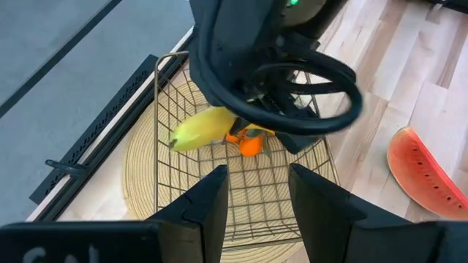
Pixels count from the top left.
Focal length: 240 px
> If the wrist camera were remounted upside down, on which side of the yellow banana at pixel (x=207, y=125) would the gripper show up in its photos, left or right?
Left.
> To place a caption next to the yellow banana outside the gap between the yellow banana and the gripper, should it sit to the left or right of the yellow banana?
Left.
